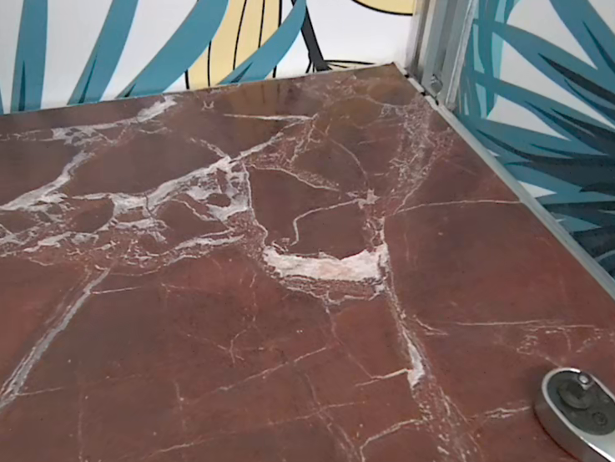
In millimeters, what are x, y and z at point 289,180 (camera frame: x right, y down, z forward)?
(-12, -27, 345)

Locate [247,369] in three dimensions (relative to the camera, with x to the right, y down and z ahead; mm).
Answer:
(-27, 57, 240)

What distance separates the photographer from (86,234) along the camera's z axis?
29.9 centimetres

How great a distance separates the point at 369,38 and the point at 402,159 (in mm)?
162

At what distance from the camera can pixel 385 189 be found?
0.34m

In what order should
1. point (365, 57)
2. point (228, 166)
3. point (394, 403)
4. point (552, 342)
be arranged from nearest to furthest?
point (394, 403) → point (552, 342) → point (228, 166) → point (365, 57)

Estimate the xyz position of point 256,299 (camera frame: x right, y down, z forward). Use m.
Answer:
(-0.025, 0.032, 0.271)

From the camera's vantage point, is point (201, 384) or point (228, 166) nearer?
point (201, 384)

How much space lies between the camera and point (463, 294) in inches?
11.12

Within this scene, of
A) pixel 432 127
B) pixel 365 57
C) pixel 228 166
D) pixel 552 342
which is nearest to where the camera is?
pixel 552 342

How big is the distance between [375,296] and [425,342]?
0.110 ft

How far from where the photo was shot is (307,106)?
1.349ft

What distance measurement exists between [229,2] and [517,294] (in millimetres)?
291

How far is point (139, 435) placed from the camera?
0.699 ft

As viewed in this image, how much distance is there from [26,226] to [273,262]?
0.14 metres

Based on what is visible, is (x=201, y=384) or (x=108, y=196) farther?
(x=108, y=196)

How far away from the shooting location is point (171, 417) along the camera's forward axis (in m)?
0.22

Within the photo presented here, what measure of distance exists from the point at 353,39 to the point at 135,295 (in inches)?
11.92

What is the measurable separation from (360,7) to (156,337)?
0.33m

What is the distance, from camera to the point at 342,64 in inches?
19.41

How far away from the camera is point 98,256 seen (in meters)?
0.29

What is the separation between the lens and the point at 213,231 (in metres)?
0.31
